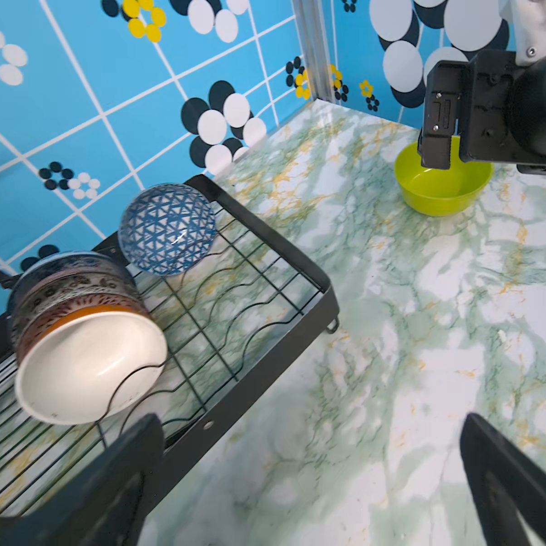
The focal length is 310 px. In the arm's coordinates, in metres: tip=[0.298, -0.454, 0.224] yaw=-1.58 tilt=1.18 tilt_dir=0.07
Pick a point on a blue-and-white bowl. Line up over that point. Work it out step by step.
Blue-and-white bowl: at (167, 229)
Spot straight below the gripper: (355, 494)
Error right in the image: about -0.209 m
Error up in the image: about 0.262 m
Image right, in the arm's axes = (cos(yaw), sin(yaw)) = (cos(-1.58), sin(-1.58)) = (-0.009, -1.000)
Image up, in the arm's axes = (-sin(yaw), cos(yaw)) = (1.000, -0.009)
Move = error right * image right + error up * image up = -0.209 * (-0.009, -1.000) + 0.262 * (1.000, -0.009) = (0.264, 0.207) m
Target = tip + move = (0.298, -0.454) + (0.264, 0.207) = (0.562, -0.247) m
Length of the move = sqrt(0.264^2 + 0.207^2) = 0.335 m
Lined up before the move (within 0.02 m)? 0.335 >= 0.02, so no
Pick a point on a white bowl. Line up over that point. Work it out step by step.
White bowl: at (89, 369)
Spot straight below the gripper: (355, 494)
Error right in the image: about -0.265 m
Error up in the image: about 0.102 m
Image right, in the arm's axes = (cos(yaw), sin(yaw)) = (cos(-1.58), sin(-1.58)) = (-0.009, -1.000)
Image up, in the arm's axes = (-sin(yaw), cos(yaw)) = (1.000, -0.009)
Move = error right * image right + error up * image up = -0.265 * (-0.009, -1.000) + 0.102 * (1.000, -0.009) = (0.104, 0.264) m
Target = tip + move = (0.298, -0.454) + (0.104, 0.264) = (0.402, -0.190) m
Length of the move = sqrt(0.104^2 + 0.264^2) = 0.284 m
Lined up before the move (within 0.02 m)? 0.284 >= 0.02, so no
